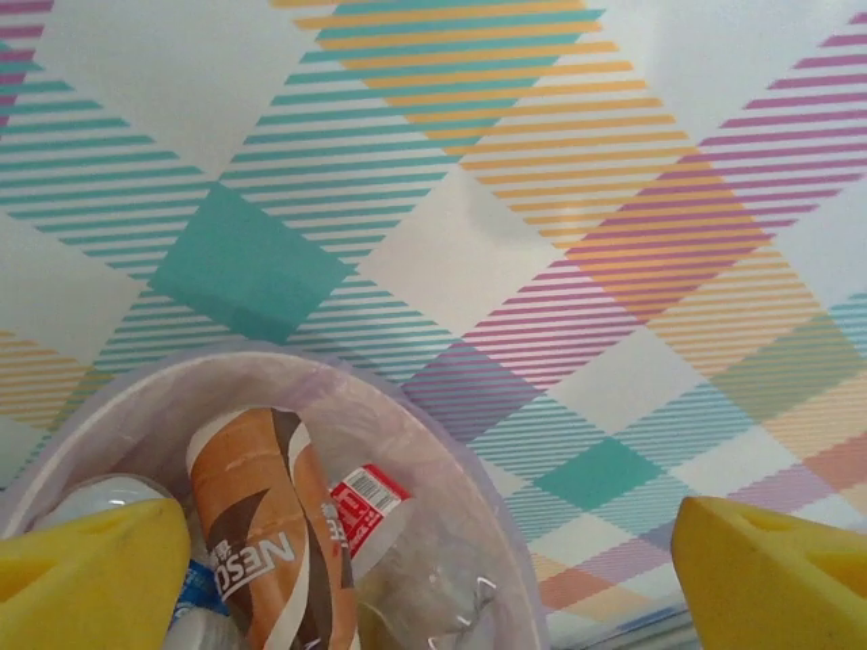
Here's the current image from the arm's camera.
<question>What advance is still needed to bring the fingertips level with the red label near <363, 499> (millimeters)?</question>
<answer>Looking down the gripper's axis, the fingertips are behind the red label near <363, 499> by 157 mm.</answer>
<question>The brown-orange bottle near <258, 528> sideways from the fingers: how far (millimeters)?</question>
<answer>For the fingers to line up with the brown-orange bottle near <258, 528>, the hand should shift 71 mm to the left.</answer>
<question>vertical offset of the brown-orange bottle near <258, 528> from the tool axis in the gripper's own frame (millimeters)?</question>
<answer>In the end effector's frame, the vertical correction needed to align with the brown-orange bottle near <258, 528> is 101 mm down.</answer>
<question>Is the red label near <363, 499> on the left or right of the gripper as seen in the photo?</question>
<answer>The side of the gripper that the red label near <363, 499> is on is the left.</answer>
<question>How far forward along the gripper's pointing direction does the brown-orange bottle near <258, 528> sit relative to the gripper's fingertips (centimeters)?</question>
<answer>In the gripper's forward direction, the gap from the tips to the brown-orange bottle near <258, 528> measures 9.5 cm.</answer>
